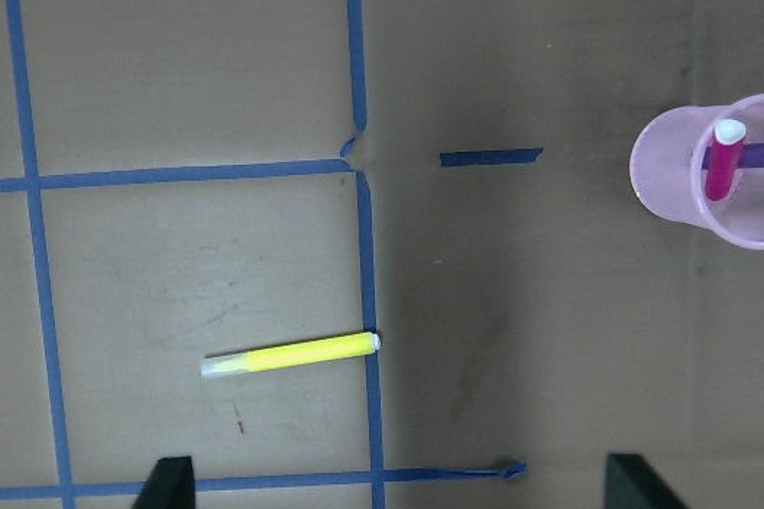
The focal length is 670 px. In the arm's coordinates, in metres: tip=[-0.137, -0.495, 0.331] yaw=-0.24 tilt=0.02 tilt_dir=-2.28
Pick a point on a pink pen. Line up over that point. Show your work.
Pink pen: at (731, 130)
Where the gripper would land: (372, 242)
Offset right in the image ≈ 0.195 m
Offset up in the image ≈ 0.080 m
Image right, in the arm's axes = (cos(yaw), sin(yaw)) = (cos(-0.24), sin(-0.24)) = (0.971, -0.238)
Image up, in the arm's axes = (-sin(yaw), cos(yaw)) = (0.238, 0.971)
Move = offset right × image right + offset up × image up = 0.195 × (0.971, -0.238) + 0.080 × (0.238, 0.971) = (0.208, 0.031) m
Goal = tip + move = (-0.137, -0.495) + (0.208, 0.031) = (0.071, -0.464) m
Length of the move = √(0.208² + 0.031²) = 0.210 m
Lined up before moving (within 0.02 m)? 0.210 ≥ 0.02, so no
